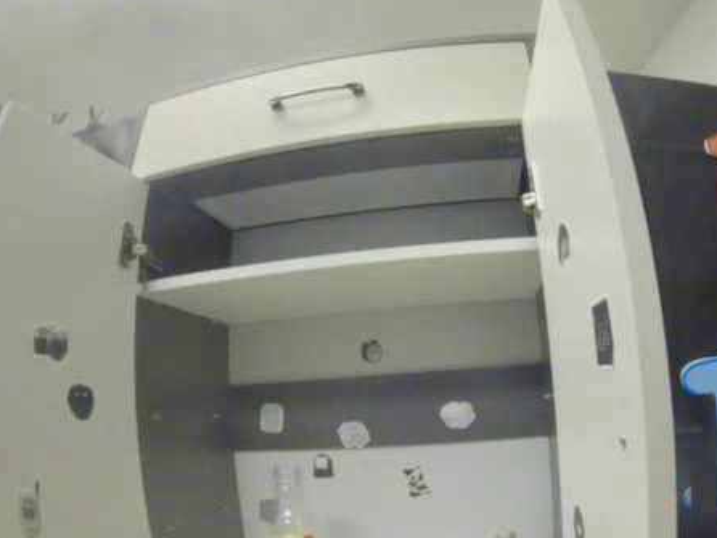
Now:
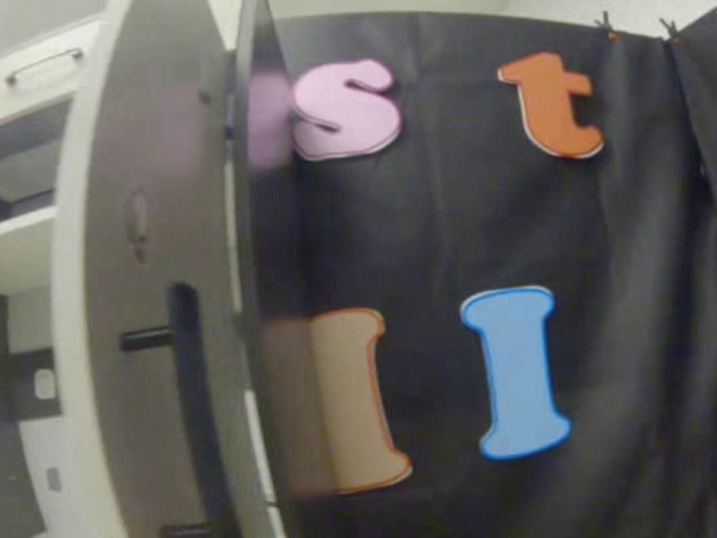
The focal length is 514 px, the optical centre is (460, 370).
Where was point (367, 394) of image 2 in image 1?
hidden
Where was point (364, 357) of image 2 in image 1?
hidden
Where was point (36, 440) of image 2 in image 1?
[251, 472]
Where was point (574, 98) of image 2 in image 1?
out of view
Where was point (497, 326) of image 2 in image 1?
[709, 389]
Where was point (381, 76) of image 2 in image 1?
hidden
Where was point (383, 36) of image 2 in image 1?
hidden
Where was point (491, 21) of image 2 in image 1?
[688, 90]
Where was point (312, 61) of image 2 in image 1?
hidden
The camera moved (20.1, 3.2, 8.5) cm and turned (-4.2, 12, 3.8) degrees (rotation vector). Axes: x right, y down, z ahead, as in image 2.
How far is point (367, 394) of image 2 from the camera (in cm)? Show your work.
In image 1: hidden, so can't triangulate
Depth by eye: about 79.0 cm
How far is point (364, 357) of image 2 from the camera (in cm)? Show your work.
In image 1: hidden, so can't triangulate
Depth by eye: about 78.8 cm
